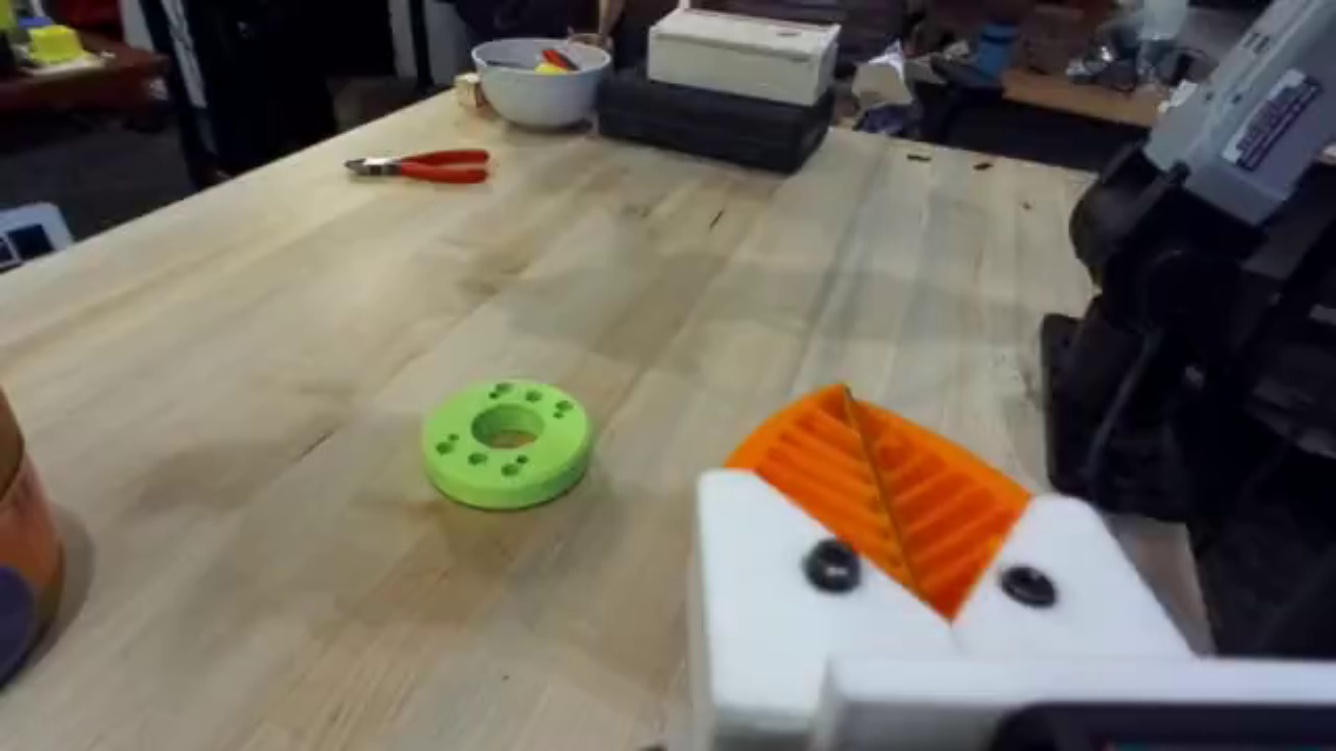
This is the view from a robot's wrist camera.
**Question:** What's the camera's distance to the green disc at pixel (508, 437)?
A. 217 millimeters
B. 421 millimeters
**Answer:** B

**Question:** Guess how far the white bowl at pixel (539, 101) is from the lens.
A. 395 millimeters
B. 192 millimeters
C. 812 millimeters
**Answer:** C

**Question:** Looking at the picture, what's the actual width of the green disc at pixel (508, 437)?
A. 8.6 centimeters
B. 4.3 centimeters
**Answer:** A

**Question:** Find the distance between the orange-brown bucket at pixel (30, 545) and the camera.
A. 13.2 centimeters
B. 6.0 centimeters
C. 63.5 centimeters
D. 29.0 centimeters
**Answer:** D

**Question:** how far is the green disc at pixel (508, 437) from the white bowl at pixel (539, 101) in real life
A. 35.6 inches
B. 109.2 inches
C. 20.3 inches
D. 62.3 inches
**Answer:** C

